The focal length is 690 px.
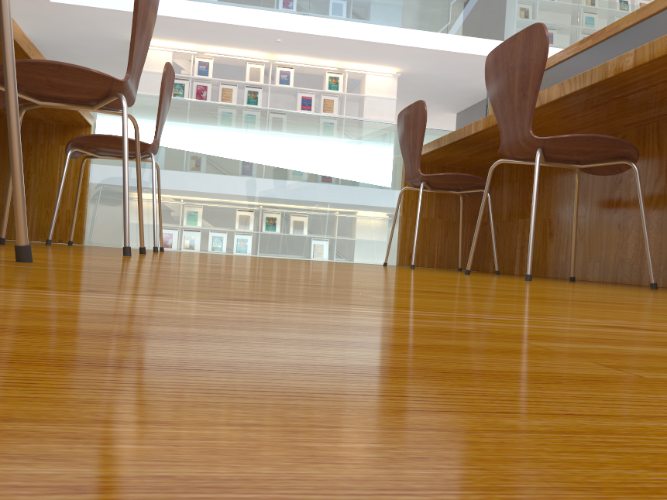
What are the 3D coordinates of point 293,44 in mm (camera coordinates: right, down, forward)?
(-526, -2687, 8926)

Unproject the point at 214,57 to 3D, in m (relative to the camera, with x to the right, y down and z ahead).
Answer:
(-1.65, -2.67, 9.47)

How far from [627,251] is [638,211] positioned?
15 centimetres

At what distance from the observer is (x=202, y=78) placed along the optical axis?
30.7 feet

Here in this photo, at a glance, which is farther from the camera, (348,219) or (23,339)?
(348,219)

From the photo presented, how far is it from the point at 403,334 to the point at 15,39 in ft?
6.26

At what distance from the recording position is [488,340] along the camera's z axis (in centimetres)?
28

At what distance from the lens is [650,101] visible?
208 cm

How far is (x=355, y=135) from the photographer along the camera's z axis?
365 centimetres

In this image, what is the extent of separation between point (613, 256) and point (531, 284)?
1.33 meters

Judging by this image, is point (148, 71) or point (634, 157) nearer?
point (634, 157)

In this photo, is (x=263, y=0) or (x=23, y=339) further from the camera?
(x=263, y=0)

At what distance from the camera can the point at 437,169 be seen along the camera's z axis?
3.70 m

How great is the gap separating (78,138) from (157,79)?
7301mm

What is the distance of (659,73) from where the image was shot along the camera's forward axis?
70.3 inches

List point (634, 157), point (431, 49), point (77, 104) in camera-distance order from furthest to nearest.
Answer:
point (431, 49)
point (634, 157)
point (77, 104)

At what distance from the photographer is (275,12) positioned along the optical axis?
329 inches

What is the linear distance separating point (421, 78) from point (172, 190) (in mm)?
7467

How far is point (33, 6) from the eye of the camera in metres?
8.06

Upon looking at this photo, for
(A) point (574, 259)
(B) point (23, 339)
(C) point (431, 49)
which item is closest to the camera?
(B) point (23, 339)

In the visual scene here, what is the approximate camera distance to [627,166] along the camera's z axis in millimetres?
1961

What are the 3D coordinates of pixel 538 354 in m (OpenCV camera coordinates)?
(0.07, 0.04, 0.24)

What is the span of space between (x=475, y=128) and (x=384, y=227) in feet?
3.50
